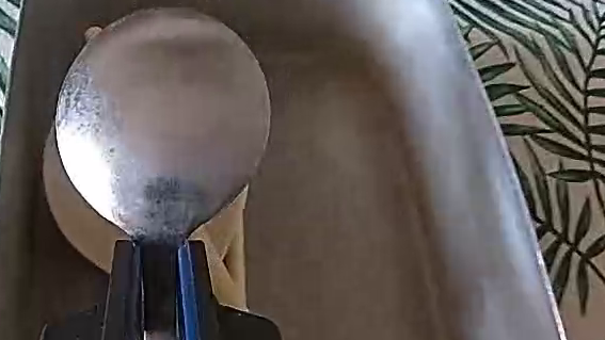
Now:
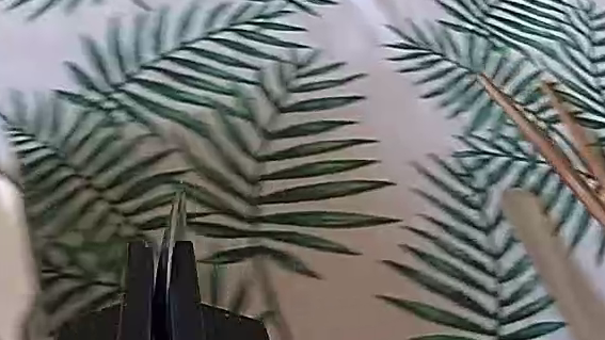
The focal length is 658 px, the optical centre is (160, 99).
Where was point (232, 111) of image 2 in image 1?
[558, 41]
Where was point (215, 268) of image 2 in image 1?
[561, 183]
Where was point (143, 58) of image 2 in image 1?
out of view
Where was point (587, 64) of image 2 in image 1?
out of view
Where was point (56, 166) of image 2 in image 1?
hidden
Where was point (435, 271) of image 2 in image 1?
out of view
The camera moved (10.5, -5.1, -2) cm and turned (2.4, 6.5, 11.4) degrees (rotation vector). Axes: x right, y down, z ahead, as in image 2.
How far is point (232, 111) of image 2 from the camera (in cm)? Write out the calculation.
Match in image 1: (558, 41)
Lens distortion: too large to triangulate
Depth ~ 28.5 cm
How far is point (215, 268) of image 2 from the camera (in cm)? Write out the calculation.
Match in image 1: (561, 183)
Lens distortion: too large to triangulate
Depth ~ 23.9 cm
